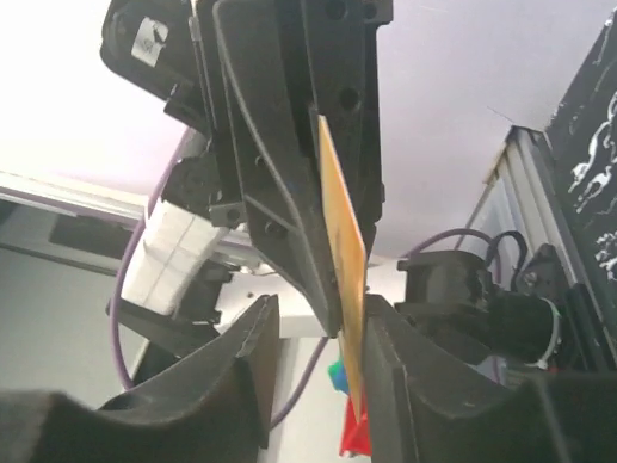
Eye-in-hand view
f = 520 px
Tell me the distance between the camera and the point at x=260, y=25.
(A) 677 mm
(B) 185 mm
(C) 1296 mm
(D) 354 mm
B
Tell me the distance between the camera and the point at x=463, y=111.
(A) 681 mm
(B) 326 mm
A
Tell me the distance between the camera and the point at x=127, y=321.
(A) 83 mm
(B) 496 mm
(C) 274 mm
(D) 151 mm
B
Tell me the distance between the camera and the point at x=217, y=19.
(A) 77 mm
(B) 119 mm
(C) 184 mm
C
